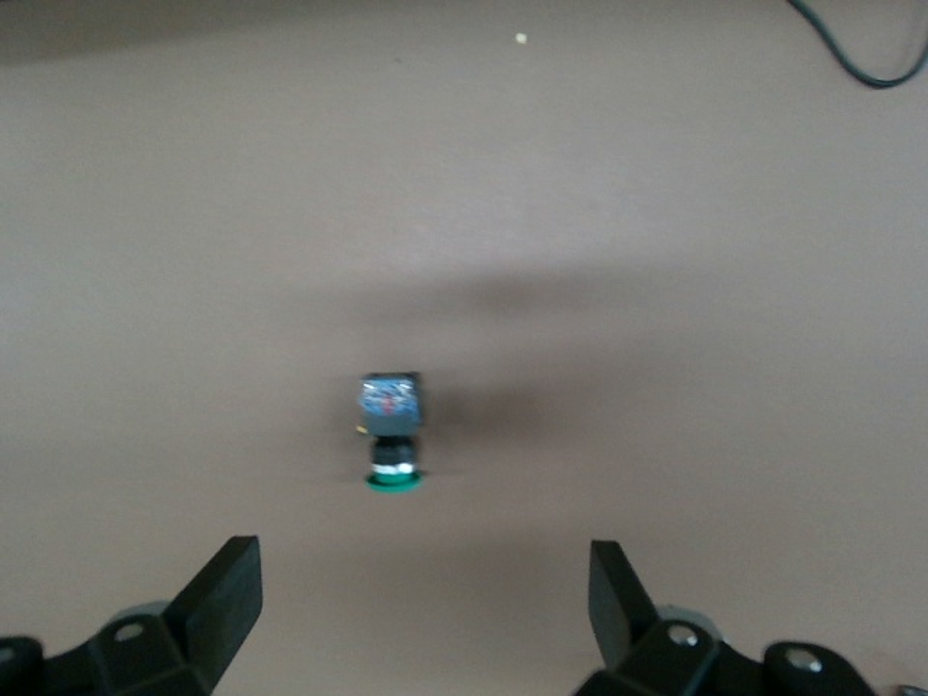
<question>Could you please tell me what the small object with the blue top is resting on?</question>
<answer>It is resting on a plain beige-grey surface.</answer>
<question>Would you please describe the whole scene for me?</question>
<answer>A plain beige-grey surface fills most of the view, with a small object with a shiny blue top, a dark middle and a green end near the centre. Two black gripper fingers reach in from the bottom corners, and a dark cable curves in at the top right.</answer>
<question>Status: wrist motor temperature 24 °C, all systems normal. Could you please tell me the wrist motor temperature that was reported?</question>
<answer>24 °C</answer>
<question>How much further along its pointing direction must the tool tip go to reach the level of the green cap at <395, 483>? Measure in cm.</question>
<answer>21.1 centimeters more.</answer>
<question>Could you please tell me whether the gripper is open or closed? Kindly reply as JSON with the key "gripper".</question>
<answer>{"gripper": "open"}</answer>
